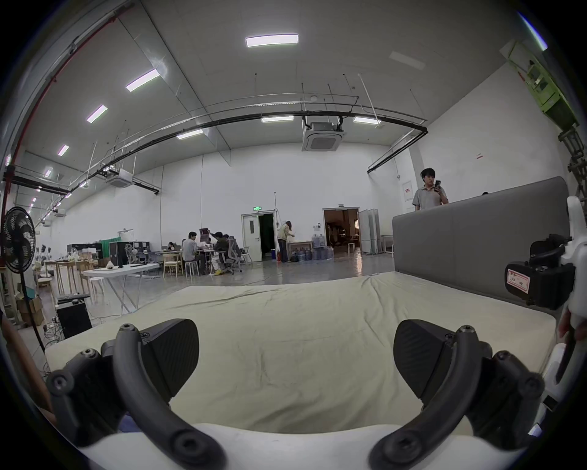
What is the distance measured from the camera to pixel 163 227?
7139 millimetres

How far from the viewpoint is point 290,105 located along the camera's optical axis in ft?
15.55

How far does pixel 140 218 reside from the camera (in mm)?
7084

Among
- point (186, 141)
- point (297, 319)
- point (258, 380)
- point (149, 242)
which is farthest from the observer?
point (149, 242)

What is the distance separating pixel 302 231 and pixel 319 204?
140.5cm

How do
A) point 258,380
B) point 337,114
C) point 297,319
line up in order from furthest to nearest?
point 337,114, point 297,319, point 258,380

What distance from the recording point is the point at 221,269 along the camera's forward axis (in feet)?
15.48

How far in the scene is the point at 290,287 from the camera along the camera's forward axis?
1.31 meters

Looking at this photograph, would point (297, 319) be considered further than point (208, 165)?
No

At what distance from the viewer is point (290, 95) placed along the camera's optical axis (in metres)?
4.29

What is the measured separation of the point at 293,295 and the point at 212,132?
6.57 m

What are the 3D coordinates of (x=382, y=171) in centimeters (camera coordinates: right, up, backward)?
(444.0, 320.7, -765.5)

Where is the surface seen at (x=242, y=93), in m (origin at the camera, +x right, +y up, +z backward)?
(-1.527, 4.253, -3.941)

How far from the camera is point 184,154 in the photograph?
6.84 m

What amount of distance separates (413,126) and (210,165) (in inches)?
328.88

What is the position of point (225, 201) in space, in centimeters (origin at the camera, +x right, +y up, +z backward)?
(-306.0, 151.7, -732.4)

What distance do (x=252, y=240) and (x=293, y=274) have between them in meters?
3.63

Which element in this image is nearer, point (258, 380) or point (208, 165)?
point (258, 380)

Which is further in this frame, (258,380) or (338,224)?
(338,224)

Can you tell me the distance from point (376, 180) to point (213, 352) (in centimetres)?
892.6

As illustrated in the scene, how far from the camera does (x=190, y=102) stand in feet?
11.03

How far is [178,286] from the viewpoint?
10.763ft

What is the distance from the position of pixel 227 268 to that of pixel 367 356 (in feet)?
16.33
